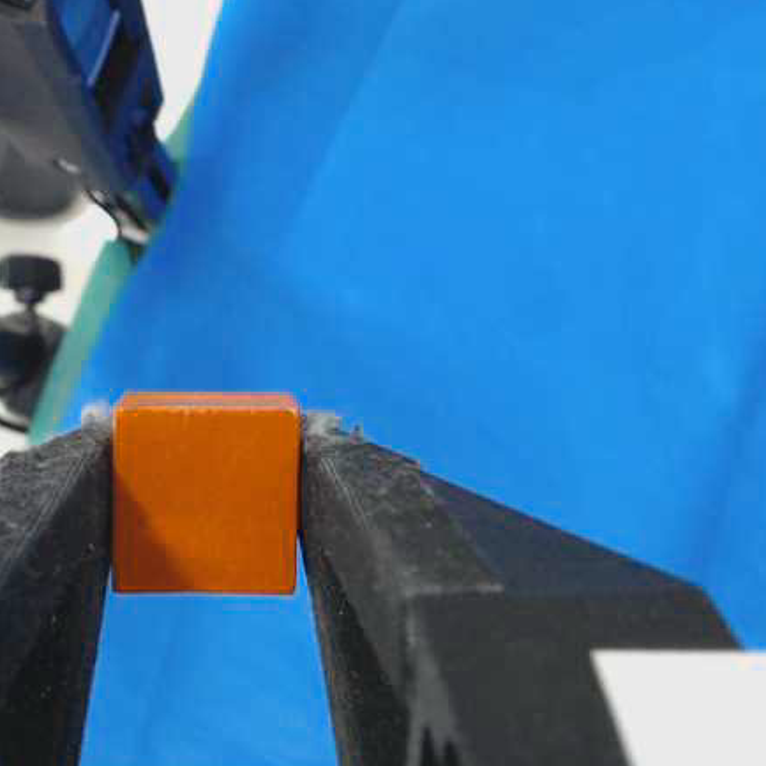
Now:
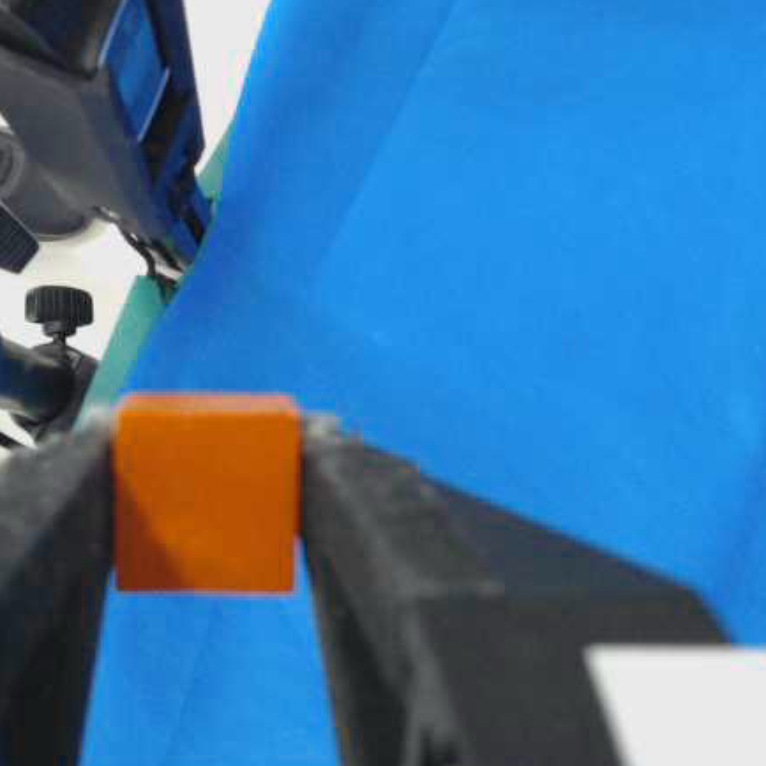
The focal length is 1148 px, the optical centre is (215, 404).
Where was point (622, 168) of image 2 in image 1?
[591, 124]
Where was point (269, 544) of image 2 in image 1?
moved
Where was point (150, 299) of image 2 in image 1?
[119, 262]
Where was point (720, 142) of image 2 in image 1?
[690, 95]
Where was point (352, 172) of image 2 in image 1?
[320, 132]
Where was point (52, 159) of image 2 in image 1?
[4, 109]
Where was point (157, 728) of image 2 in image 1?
[133, 692]
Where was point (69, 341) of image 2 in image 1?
[39, 309]
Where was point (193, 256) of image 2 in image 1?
[159, 216]
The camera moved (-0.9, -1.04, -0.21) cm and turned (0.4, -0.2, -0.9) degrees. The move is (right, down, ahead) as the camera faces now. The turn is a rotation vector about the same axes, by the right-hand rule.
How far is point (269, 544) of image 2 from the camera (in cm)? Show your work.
In image 1: it moved, so can't triangulate
Depth ≈ 14.3 cm
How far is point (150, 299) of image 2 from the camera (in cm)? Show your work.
In image 1: (119, 262)
Lens distortion: small
Without the rotation = (119, 262) rotated by (-0.4, 0.2, 0.9) degrees = (125, 269)
Shift in y = 269 - 299 = -30 px
Pixels from centre = 269 - 404 = -135 px
Depth = (focal length * move down - pixels from centre * move ahead) / shift = (1148 * (-1.04) - (-135) * (-0.21)) / (-30) = (-1193.92 - 28.35) / (-30) = -1222.27 / (-30) = 40.7 cm
